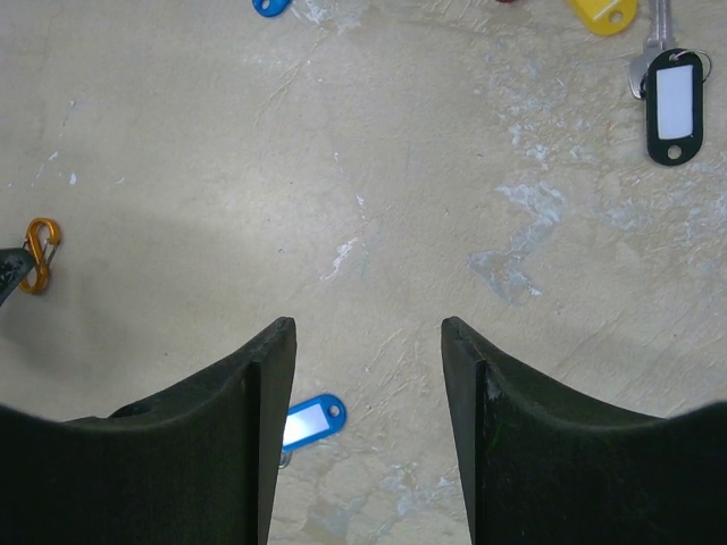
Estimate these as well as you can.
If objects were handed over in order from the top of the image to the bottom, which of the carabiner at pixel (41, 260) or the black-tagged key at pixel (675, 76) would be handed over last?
the carabiner
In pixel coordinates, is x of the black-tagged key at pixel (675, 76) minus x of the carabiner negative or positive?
positive
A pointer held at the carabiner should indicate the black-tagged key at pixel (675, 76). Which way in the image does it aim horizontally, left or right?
right
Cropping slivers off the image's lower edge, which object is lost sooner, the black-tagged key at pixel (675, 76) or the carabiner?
the carabiner
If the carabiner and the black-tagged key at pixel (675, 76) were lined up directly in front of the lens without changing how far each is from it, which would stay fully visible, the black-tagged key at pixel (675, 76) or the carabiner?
the black-tagged key
